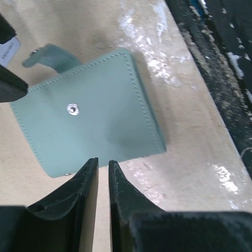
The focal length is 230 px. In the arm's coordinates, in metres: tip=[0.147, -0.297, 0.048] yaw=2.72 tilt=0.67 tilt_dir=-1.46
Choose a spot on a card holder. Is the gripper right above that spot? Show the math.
Card holder: pixel (94, 113)
Where the gripper would land: (117, 150)
Offset right in the picture ≈ -0.018 m
Offset up in the picture ≈ 0.029 m
Picture right, in the arm's axes = (cos(yaw), sin(yaw)) = (cos(2.72), sin(2.72)) = (-0.912, 0.409)
Picture up, in the arm's axes = (-sin(yaw), cos(yaw)) = (-0.409, -0.912)
Move = offset right · picture right + offset up · picture up = -0.018 · (-0.912, 0.409) + 0.029 · (-0.409, -0.912) = (0.005, -0.034) m
New position = tip + move = (0.147, -0.297) + (0.005, -0.034) = (0.152, -0.331) m
Distance to move = √(0.005² + (-0.034)²) = 0.034 m
Lined up (within 0.02 m)? 0.034 ≥ 0.02, so no
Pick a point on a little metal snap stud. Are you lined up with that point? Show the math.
Little metal snap stud: pixel (72, 108)
Where the gripper would land: (117, 150)
Offset right in the picture ≈ -0.035 m
Offset up in the picture ≈ 0.031 m
Picture right, in the arm's axes = (cos(yaw), sin(yaw)) = (cos(2.72), sin(2.72)) = (-0.912, 0.409)
Picture up, in the arm's axes = (-sin(yaw), cos(yaw)) = (-0.409, -0.912)
Move = offset right · picture right + offset up · picture up = -0.035 · (-0.912, 0.409) + 0.031 · (-0.409, -0.912) = (0.019, -0.043) m
New position = tip + move = (0.147, -0.297) + (0.019, -0.043) = (0.166, -0.340) m
Distance to move = √(0.019² + (-0.043)²) = 0.047 m
Lined up (within 0.02 m)? 0.047 ≥ 0.02, so no
